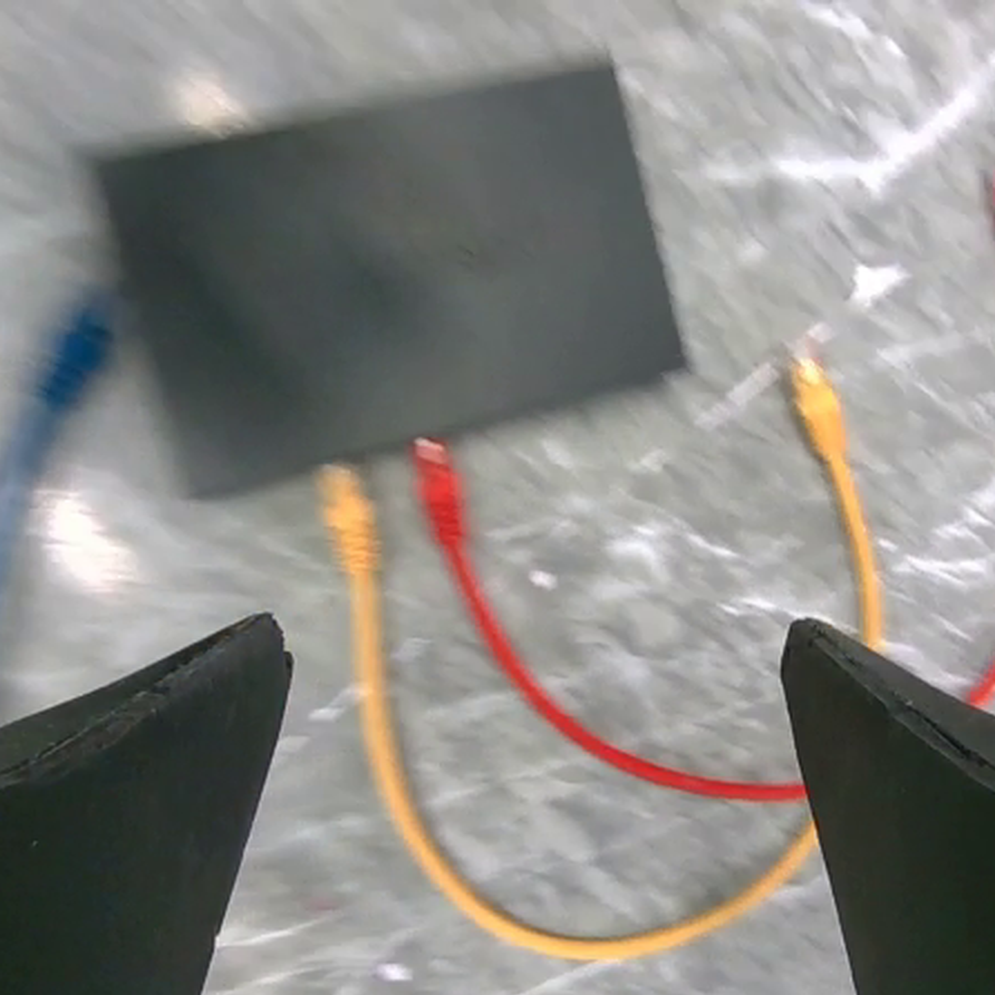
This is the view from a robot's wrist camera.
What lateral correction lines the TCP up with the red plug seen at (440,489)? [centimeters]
3.4cm to the left
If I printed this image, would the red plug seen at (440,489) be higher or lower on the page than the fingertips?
higher
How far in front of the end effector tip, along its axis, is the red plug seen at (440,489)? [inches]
around 4.1in
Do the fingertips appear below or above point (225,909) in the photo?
above
